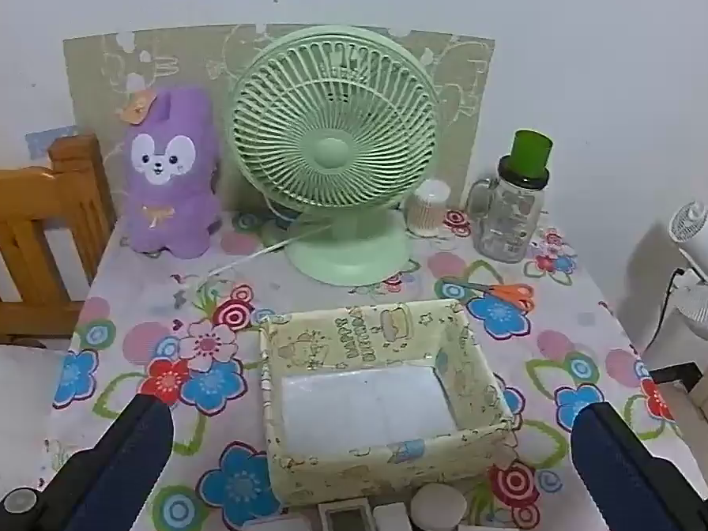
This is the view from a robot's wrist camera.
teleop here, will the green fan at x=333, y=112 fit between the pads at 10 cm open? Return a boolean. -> false
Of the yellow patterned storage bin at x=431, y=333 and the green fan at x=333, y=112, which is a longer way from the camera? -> yellow patterned storage bin
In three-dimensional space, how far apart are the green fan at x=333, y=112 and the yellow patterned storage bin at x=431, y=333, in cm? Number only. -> 23.8
